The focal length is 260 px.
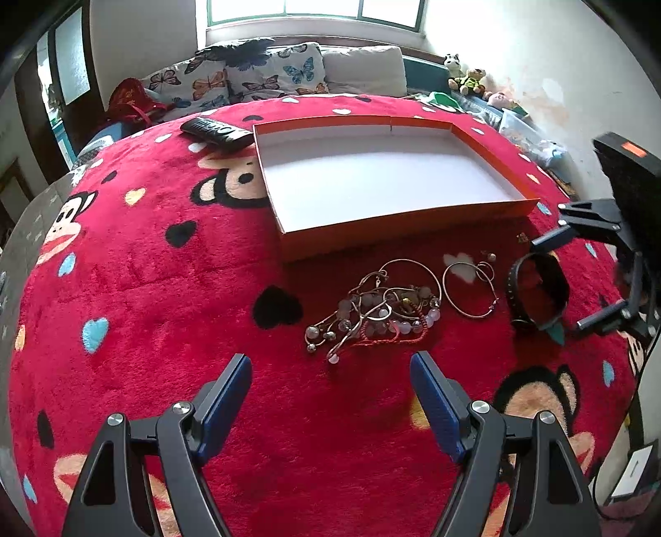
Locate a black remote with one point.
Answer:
[216, 130]

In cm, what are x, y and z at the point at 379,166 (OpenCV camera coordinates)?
(5.4, -11.3, 26.1)

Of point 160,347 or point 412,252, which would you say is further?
point 412,252

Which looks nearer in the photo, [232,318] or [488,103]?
[232,318]

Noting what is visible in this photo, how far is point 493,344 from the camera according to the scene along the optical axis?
149mm

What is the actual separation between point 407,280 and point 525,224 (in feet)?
0.662

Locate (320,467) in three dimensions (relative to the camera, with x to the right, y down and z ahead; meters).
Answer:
(-0.005, 0.102, 0.103)

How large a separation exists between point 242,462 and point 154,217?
227 mm

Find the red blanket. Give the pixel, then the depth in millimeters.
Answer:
(144, 268), 171 millimeters

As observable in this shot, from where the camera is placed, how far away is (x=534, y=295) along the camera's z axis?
178 millimetres

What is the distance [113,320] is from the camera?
0.140m

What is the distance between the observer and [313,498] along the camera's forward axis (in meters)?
0.091

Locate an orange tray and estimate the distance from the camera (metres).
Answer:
(405,225), 0.186 metres

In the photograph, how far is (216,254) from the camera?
0.604ft

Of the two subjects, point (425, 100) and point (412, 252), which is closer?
point (412, 252)

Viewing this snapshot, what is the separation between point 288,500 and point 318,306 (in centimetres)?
12.0

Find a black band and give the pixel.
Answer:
(537,293)

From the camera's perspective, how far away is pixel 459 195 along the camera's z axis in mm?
246

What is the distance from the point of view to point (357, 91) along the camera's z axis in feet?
4.594

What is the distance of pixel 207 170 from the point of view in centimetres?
25.4

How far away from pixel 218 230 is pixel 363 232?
11.9cm
